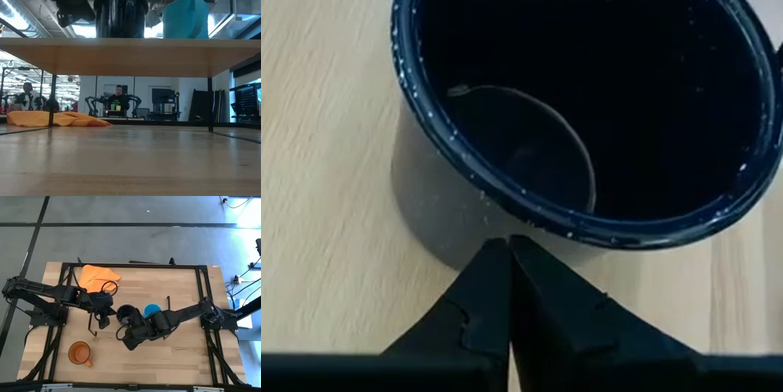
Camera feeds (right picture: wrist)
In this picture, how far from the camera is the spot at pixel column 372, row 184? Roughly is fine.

~18 cm.

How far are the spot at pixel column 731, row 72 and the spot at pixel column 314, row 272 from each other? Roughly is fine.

~15 cm.

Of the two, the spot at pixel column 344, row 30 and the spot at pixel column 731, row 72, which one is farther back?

The spot at pixel column 344, row 30.

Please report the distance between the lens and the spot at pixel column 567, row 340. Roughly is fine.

~6 cm.

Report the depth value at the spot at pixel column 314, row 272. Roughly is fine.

~16 cm.

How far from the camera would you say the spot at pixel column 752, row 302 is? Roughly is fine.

~41 cm.

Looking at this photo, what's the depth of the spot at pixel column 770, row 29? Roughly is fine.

~55 cm.

